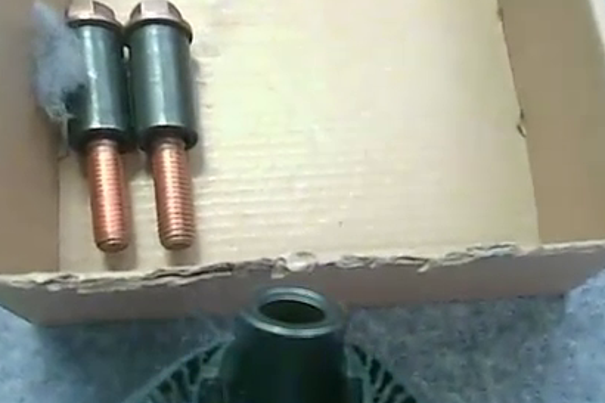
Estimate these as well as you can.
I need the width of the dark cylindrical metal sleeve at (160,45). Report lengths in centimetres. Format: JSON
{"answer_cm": 1.7}

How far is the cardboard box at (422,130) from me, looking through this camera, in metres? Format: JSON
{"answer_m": 0.204}

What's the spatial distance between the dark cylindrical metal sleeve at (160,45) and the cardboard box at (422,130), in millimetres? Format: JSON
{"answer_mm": 81}

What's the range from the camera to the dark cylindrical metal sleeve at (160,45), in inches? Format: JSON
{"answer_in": 7.5}

